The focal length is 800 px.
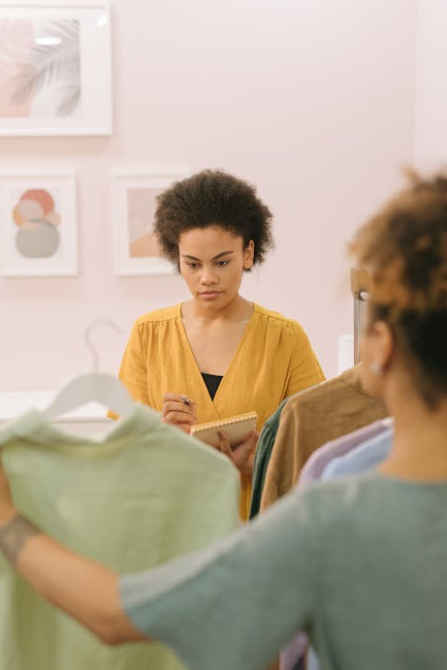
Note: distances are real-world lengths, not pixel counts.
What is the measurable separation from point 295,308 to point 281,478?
2070 mm

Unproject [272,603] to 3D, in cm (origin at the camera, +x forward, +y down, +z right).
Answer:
(83, 28, 5)

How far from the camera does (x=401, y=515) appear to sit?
83 centimetres

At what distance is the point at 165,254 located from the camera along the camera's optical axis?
2.16m

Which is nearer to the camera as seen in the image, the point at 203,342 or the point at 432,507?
the point at 432,507

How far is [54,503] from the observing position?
3.56ft

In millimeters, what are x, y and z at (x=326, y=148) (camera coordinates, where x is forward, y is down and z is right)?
(3464, -805, 445)

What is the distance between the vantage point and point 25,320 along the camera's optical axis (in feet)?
11.3

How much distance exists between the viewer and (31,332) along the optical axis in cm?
346

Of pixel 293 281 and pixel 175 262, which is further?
pixel 293 281

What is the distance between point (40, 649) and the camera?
1.14 meters

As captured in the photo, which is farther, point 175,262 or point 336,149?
point 336,149

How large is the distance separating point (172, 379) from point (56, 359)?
167 centimetres

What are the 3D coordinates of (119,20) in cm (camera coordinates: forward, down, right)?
(332, -130, -43)

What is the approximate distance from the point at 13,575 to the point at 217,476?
0.30m

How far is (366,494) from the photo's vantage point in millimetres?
841

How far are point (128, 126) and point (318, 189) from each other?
86 cm

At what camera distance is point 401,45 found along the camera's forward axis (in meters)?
3.44

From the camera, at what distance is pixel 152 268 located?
3429 mm

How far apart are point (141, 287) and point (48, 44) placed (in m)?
1.07

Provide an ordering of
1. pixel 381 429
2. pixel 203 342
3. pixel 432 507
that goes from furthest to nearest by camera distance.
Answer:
pixel 203 342 → pixel 381 429 → pixel 432 507

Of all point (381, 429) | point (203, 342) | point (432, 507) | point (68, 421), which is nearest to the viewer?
point (432, 507)

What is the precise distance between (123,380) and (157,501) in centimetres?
87
